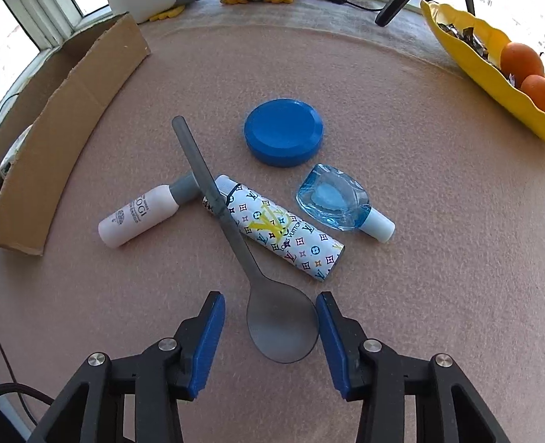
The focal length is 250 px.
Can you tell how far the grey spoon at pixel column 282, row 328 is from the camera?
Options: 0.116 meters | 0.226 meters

0.116 meters

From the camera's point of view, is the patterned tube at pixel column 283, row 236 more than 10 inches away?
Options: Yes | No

No

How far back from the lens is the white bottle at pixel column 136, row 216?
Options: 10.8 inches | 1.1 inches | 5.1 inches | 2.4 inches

5.1 inches

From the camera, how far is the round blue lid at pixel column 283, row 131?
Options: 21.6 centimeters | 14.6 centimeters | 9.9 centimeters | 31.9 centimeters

14.6 centimeters

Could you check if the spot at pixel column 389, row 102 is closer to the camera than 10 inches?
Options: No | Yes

Yes

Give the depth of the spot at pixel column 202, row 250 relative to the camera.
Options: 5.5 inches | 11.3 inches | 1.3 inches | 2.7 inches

5.5 inches

